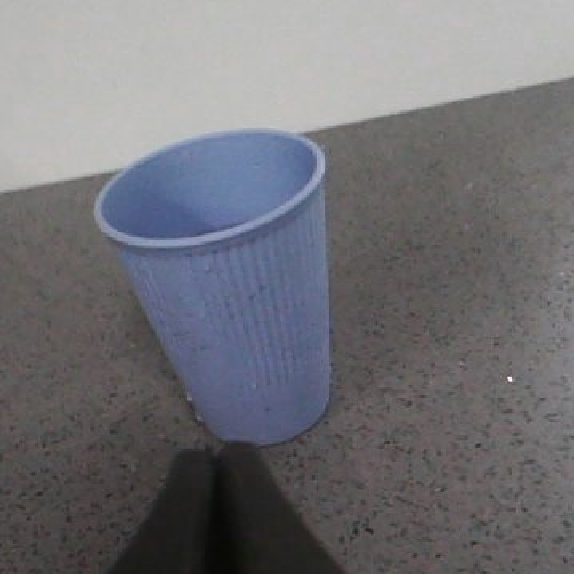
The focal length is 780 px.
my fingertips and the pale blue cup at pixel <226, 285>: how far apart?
approx. 13.8 cm

